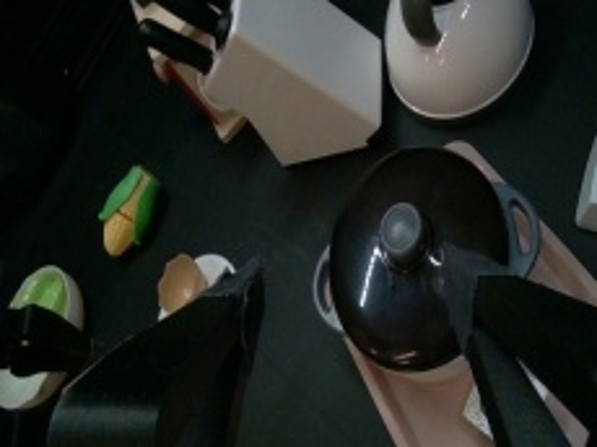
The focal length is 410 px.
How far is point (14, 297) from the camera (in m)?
0.571
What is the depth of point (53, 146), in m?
0.654
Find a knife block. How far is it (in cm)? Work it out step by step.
Location: (302, 71)
Opposite edges: (231, 27), (373, 133)
Span in pixels = √((373 - 231)² + (133 - 27)²) = 177 px
Actual span ≈ 13.7 cm
Depth = focal length × actual span / span in pixels = 410 × 13.7 / 177 = 31.7 cm
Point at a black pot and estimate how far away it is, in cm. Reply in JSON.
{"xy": [380, 281], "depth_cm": 25.4}
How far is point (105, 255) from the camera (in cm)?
51.3
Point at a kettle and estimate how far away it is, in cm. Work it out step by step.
Location: (460, 24)
Opposite edges: (390, 6), (528, 6)
Span in pixels = 528 - 390 = 138 px
Actual span ≈ 10.8 cm
Depth = focal length × actual span / span in pixels = 410 × 10.8 / 138 = 32.1 cm
